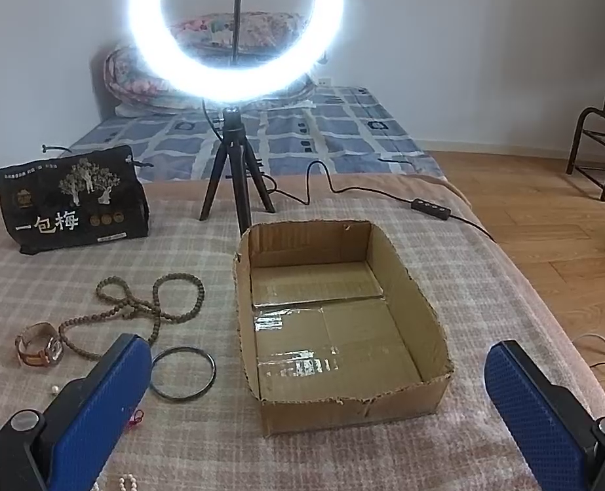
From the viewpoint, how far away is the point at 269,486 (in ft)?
0.924

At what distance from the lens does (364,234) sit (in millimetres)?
518

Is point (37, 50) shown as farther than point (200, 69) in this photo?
Yes

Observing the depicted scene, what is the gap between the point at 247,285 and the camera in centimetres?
46.6

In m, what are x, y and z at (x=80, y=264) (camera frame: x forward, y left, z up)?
(0.526, 0.323, -0.032)

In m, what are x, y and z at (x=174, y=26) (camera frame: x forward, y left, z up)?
(1.141, 0.429, 0.714)

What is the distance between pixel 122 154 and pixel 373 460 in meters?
0.497

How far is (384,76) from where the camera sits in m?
1.725

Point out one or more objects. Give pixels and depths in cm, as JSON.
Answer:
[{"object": "cardboard box", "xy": [344, 409], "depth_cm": 29.2}]

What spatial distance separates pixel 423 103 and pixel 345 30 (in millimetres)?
518

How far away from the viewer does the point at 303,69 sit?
48.6cm

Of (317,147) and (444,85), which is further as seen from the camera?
(444,85)

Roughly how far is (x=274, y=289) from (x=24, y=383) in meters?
0.318

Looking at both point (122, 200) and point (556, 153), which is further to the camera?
point (556, 153)

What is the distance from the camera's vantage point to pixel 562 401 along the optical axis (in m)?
0.071

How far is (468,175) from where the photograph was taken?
1688 mm

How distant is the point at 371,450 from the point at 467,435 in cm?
8.6

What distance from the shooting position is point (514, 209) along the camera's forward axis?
141.3 cm
